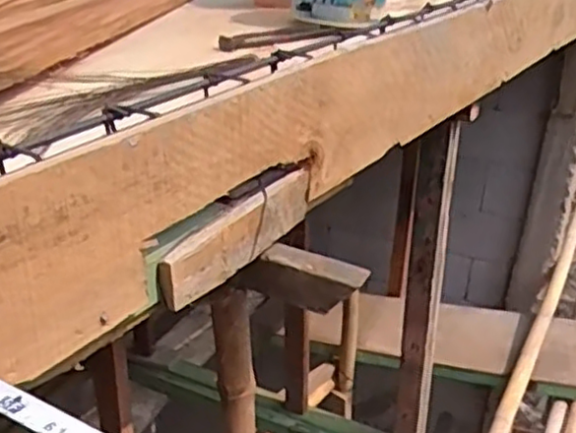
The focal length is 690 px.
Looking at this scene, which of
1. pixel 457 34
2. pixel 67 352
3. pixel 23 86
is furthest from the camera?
pixel 457 34

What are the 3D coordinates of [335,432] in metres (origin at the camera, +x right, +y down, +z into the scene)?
(0.136, 0.624, 1.993)

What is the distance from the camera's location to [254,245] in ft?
2.585

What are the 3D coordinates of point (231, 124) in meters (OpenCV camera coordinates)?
(-0.058, -0.094, 0.709)

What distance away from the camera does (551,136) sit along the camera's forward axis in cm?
278.1

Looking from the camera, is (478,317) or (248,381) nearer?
(248,381)

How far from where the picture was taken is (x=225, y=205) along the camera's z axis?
780 mm

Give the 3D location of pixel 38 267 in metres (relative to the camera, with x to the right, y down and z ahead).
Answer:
(-0.195, 0.040, 0.526)

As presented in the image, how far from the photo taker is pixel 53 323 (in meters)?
0.547

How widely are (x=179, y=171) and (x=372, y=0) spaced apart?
832 mm

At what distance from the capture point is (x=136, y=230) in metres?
0.614

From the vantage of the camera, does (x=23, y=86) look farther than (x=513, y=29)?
No

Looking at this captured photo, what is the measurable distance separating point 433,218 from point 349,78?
71.6 cm

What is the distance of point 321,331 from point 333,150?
1.672 metres

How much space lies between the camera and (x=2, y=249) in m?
0.493

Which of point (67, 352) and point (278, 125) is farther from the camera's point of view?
point (278, 125)

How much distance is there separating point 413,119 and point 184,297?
565mm

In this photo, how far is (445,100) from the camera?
1229mm

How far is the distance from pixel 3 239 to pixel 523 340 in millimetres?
2472

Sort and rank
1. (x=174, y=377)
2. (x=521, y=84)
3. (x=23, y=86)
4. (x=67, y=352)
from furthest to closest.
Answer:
(x=521, y=84)
(x=174, y=377)
(x=23, y=86)
(x=67, y=352)

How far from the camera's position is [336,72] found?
2.876ft

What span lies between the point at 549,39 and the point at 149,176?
1.440 metres

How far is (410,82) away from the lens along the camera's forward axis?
1069 mm
